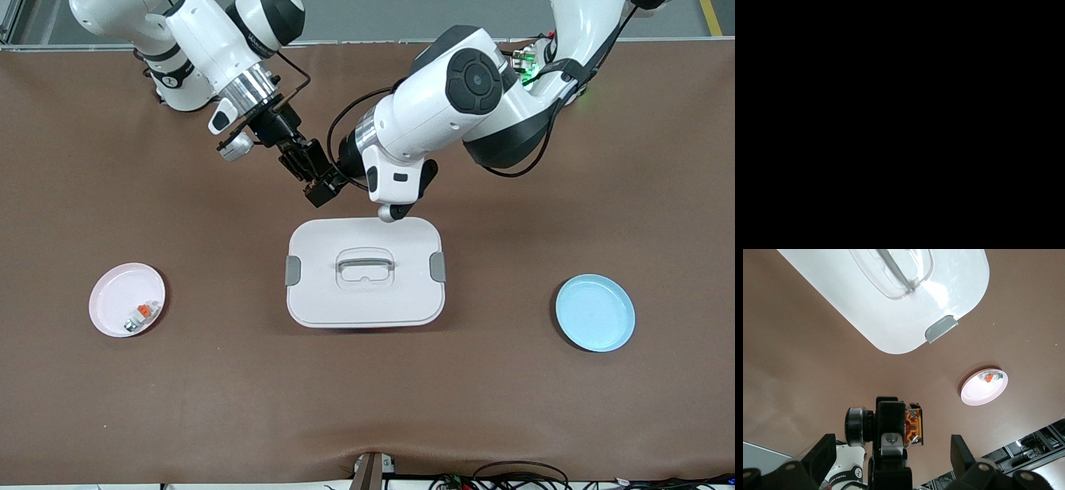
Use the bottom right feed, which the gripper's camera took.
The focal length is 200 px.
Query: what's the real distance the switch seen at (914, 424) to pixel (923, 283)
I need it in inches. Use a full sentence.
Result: Measured point to point, the switch seen at (914, 424) and pixel (923, 283) are 9.0 inches apart.
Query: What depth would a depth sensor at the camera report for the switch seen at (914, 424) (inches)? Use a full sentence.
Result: From the lens, the switch seen at (914, 424) is about 7.2 inches away.
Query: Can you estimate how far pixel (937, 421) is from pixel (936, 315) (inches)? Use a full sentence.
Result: The Euclidean distance from pixel (936, 315) to pixel (937, 421) measures 22.9 inches.
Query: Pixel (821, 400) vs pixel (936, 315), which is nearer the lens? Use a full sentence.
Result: Of pixel (821, 400) and pixel (936, 315), the camera is closer to pixel (936, 315).
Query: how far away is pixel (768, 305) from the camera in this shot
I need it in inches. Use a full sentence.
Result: Looking through the camera, pixel (768, 305) is about 16.6 inches away.
